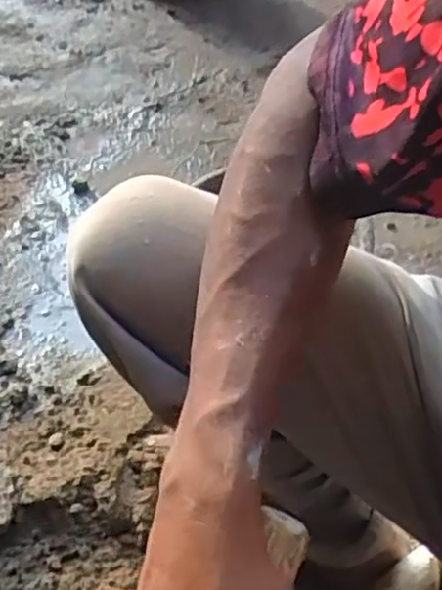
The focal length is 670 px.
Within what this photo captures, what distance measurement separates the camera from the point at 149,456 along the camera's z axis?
729 mm

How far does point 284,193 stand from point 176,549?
0.166 m

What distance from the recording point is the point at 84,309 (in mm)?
401

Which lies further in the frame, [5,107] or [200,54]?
[200,54]

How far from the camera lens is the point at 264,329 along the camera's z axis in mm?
304

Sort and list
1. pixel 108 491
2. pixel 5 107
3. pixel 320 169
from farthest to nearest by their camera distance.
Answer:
pixel 5 107 > pixel 108 491 > pixel 320 169

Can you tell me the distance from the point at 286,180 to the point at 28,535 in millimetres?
529

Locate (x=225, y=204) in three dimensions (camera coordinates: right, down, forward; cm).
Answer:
(0.2, -4.5, 32.9)

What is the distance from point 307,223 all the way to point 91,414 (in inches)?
20.66

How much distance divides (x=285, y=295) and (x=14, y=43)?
4.148ft

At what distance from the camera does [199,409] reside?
0.973ft

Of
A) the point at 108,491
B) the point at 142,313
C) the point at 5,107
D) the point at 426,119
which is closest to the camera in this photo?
the point at 426,119

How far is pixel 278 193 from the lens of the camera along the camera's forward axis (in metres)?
0.318

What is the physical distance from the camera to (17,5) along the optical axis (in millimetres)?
1463

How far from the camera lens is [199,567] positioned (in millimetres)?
276

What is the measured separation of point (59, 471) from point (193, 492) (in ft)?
1.564

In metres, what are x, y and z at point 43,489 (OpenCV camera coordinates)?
(-0.182, 0.198, 0.689)

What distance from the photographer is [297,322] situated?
316mm

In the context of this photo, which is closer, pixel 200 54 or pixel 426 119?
pixel 426 119

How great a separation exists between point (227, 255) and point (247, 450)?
90 millimetres

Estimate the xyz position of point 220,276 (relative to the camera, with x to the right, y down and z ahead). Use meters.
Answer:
(0.000, -0.009, 0.316)

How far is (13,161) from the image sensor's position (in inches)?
43.79
